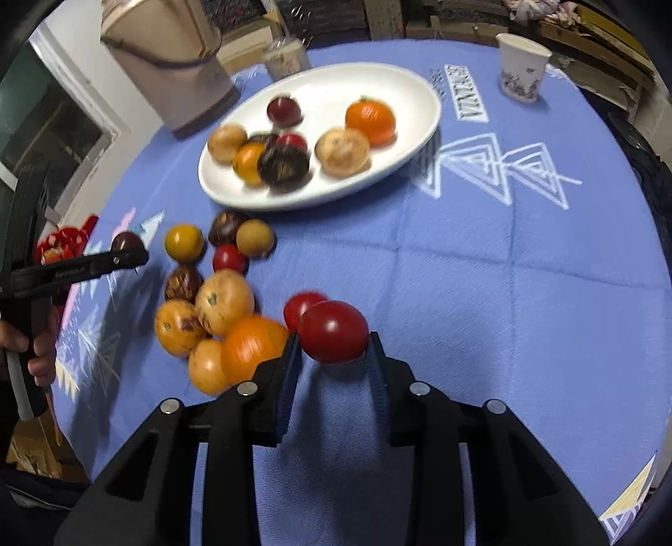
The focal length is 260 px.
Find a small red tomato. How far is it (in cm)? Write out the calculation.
Location: (332, 329)
Endpoints: (298, 332), (368, 332)
Size in the image = 368 - 298 = 70 px
Actual size ~ 3.1 cm
Distance from the camera = focal length * actual size / size in the image = 260 * 3.1 / 70 = 11.5 cm
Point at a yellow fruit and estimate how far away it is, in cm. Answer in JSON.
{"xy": [185, 241], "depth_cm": 19.9}
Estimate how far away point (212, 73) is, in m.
0.303
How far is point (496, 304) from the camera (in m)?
0.138
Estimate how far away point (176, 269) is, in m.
0.199
